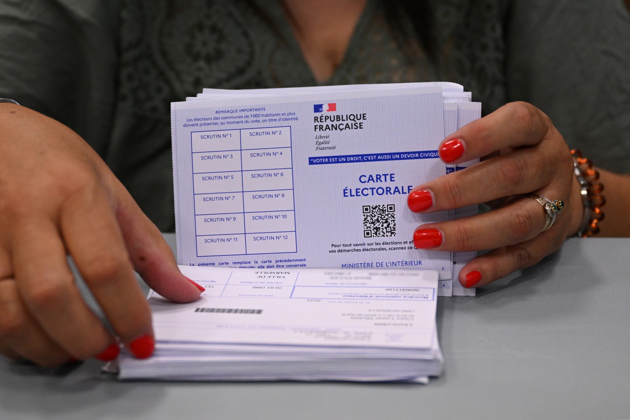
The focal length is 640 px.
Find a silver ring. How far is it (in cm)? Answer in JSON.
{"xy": [549, 209], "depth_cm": 33.7}
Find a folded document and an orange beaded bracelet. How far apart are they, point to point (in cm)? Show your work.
Folded document: at (297, 326), depth ≈ 28.1 cm
Orange beaded bracelet: at (588, 195), depth ≈ 42.1 cm
Offset in the image plane ≈ 19.7 cm
Depth offset = 42.1 − 28.1 = 14.0 cm
Total distance = √(offset in the image plane² + depth offset²) = √(19.7² + 14.0²) = 24.2 cm
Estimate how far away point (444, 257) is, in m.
0.333
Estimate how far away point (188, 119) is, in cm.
33.3
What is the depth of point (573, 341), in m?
0.288
